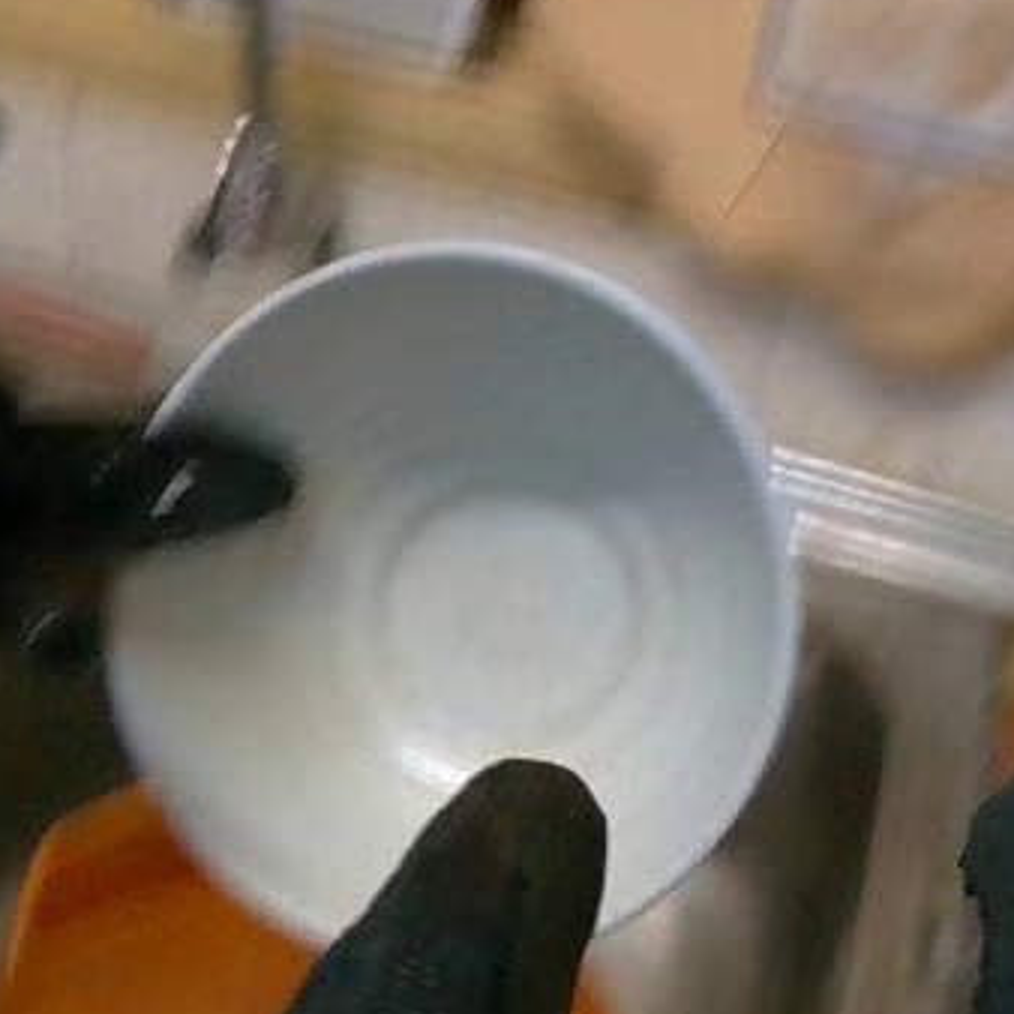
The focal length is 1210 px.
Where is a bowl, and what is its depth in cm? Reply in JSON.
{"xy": [526, 556], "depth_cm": 32.4}
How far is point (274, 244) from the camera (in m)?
0.56
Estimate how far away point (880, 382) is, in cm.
54.0
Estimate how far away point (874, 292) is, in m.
0.51
